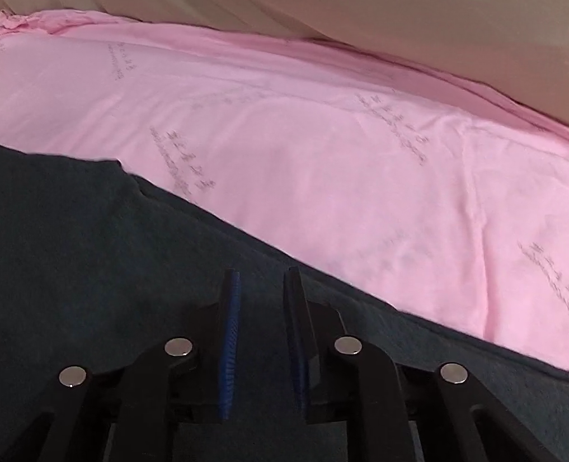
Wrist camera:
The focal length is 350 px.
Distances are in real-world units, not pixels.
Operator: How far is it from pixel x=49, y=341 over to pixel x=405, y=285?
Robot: Approximately 24.6 cm.
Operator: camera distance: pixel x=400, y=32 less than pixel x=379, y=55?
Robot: Yes.
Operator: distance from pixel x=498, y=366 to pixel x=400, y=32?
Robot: Approximately 29.9 cm.
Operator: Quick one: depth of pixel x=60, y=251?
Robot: Approximately 21.3 cm.
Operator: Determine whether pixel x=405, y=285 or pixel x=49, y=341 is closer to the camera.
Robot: Pixel x=49, y=341.
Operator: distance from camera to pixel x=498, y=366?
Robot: Approximately 19.5 cm.
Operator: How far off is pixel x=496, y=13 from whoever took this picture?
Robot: Approximately 22.3 cm.
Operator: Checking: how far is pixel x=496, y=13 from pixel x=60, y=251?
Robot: Approximately 41.0 cm.
